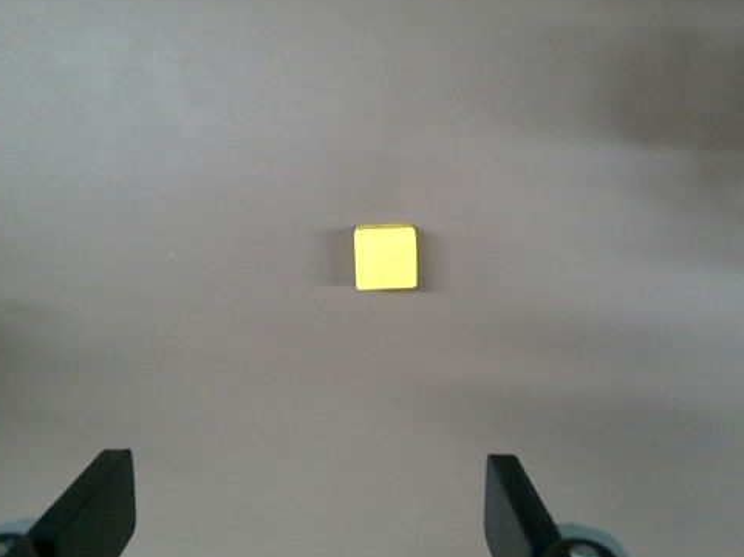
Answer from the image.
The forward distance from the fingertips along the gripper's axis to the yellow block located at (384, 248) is 331 mm.
